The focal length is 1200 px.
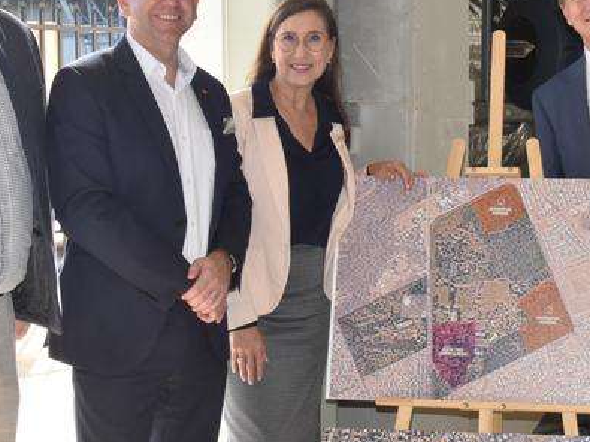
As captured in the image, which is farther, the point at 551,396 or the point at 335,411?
the point at 335,411

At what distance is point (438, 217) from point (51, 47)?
14.6 ft

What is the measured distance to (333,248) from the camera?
3.42 metres

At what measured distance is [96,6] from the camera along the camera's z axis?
6218 millimetres

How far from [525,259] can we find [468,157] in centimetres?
170

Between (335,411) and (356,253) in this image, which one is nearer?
(356,253)

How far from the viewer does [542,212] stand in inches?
128

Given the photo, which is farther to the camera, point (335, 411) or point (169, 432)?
point (335, 411)

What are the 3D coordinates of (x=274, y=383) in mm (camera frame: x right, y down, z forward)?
(-57, 460, 3456)

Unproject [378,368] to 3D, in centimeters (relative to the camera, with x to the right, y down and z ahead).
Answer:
(23, 40, 330)

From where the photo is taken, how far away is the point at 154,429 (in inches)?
127

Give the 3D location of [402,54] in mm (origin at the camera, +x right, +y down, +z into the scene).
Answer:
(352, -547, 3919)

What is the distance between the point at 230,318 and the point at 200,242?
11.2 inches

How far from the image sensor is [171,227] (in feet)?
9.93

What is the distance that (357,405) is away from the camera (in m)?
3.93

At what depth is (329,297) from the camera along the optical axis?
11.6ft

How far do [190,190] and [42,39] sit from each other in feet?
9.52

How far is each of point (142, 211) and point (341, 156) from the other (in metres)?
0.67

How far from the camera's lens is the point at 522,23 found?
4992 mm

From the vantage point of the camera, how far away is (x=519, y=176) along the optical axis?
3.32m

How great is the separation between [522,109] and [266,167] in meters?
2.17
